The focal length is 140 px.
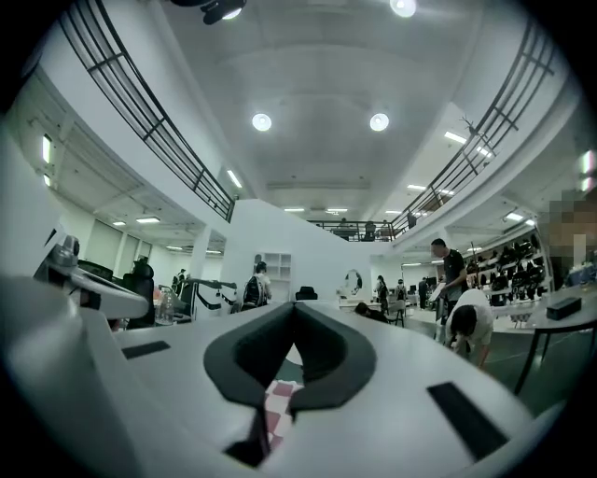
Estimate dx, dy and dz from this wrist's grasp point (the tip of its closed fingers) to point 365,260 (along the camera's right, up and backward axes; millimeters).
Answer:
(1859, -642, -3375)

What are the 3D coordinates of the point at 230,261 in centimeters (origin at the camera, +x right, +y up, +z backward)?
(-174.9, -74.1, -361.9)

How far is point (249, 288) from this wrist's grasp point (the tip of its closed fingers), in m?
2.549

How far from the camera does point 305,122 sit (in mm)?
3834

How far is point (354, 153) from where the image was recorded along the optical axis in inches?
189.60

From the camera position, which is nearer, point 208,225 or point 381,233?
point 208,225

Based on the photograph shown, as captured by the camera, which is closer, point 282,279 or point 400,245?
point 282,279

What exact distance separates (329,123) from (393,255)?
5.334 meters

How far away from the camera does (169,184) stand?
1.988m

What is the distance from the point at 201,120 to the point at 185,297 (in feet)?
14.063

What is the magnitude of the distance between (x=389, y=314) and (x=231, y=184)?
7.894 metres

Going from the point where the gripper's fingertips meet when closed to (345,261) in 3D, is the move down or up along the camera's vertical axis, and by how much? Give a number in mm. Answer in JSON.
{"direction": "down", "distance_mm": 644}

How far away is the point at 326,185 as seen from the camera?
6692 mm

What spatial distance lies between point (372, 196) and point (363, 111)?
449.9cm

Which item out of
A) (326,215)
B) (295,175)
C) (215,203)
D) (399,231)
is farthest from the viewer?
(326,215)

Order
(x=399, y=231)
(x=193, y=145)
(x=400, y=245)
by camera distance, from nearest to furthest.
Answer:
(x=193, y=145) → (x=400, y=245) → (x=399, y=231)

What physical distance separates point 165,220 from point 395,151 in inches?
322.95

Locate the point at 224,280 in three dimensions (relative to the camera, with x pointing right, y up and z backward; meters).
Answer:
(-1.882, -1.221, -3.437)

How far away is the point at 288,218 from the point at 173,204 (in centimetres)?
281.1

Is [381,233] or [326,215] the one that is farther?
[326,215]

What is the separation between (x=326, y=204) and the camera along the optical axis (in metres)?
8.216

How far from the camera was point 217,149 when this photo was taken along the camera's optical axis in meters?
3.671

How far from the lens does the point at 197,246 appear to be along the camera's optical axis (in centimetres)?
293.9

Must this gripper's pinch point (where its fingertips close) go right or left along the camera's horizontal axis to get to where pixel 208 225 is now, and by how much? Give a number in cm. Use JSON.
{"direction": "left", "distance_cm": 212.8}

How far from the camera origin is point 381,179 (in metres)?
5.620

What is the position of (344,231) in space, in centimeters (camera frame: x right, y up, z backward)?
(200.1, 10.9, -552.8)

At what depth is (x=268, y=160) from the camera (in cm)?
532.2
